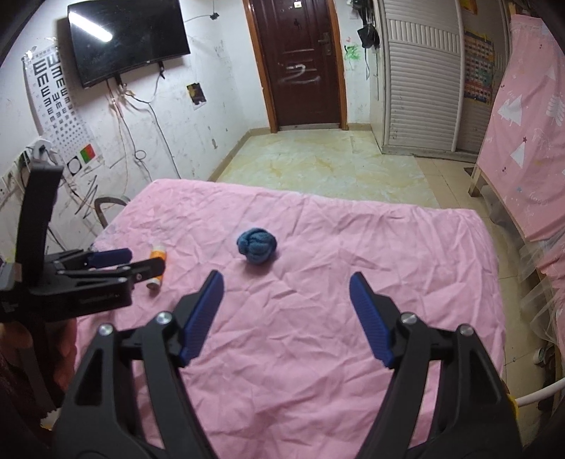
Operator: I want to know how far pixel <297, 349> is from the camera.
A) 0.04 meters
B) 0.15 meters
C) 0.08 meters
D) 0.27 meters
Robot: B
Operator: In this picture, how far from the camera is pixel <418, 262>?
A) 1.66 meters
B) 0.37 meters
C) 0.17 meters
D) 0.78 meters
Robot: C
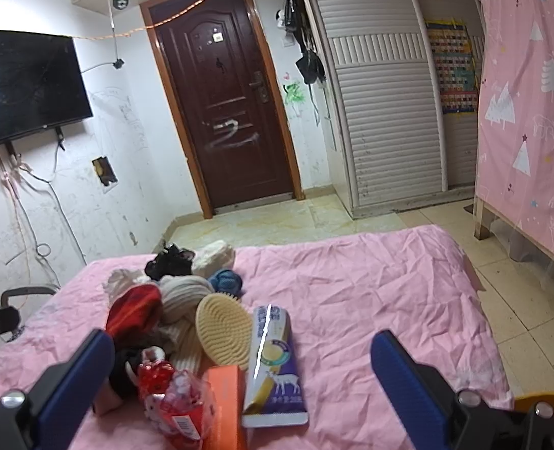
Operator: I want to know how far pixel <338, 60> is from the camera.
A) 1.72 meters
B) 2.95 meters
Robot: A
Operator: In this picture, how far from the camera is pixel <155, 146>?
A) 0.27 meters
B) 0.56 meters
C) 2.48 meters
D) 1.18 meters
Robot: C
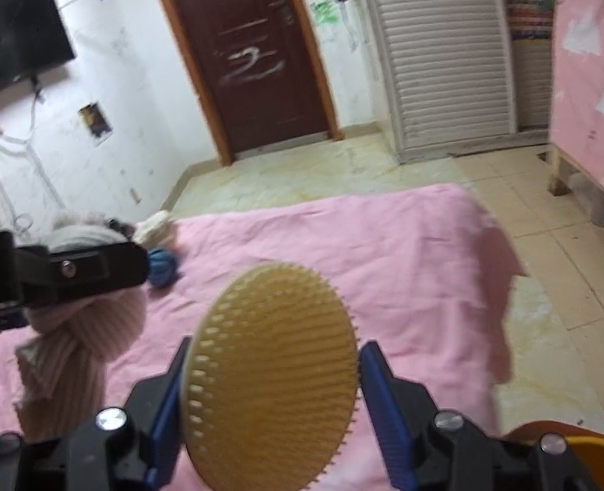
Operator: I want to know how far pixel <124, 458> is from the camera.
A) 0.03 meters
B) 0.02 meters
C) 0.06 meters
D) 0.01 meters
Robot: C
Operator: In this picture, how far from the camera is pixel <271, 420>?
A) 0.03 meters
B) 0.02 meters
C) 0.06 meters
D) 0.10 meters
Robot: D
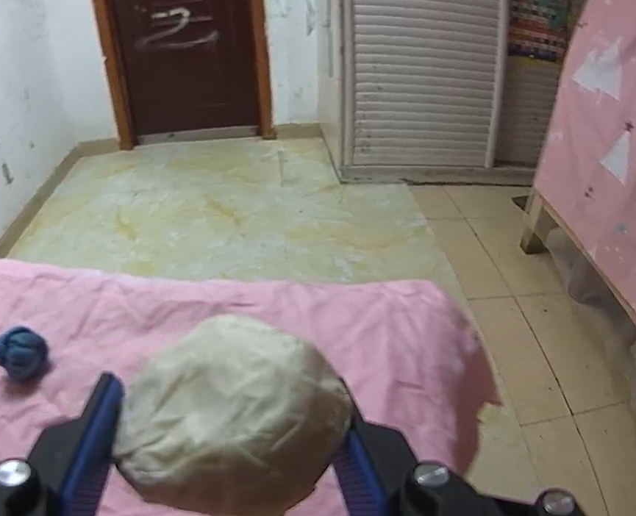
Operator: I want to know how far pixel <517, 120> is from the camera.
A) 3.68 meters
B) 2.00 meters
Robot: B
Operator: In this picture, how far from the camera is pixel <204, 162>?
A) 2.25 meters
B) 3.75 meters
Robot: A
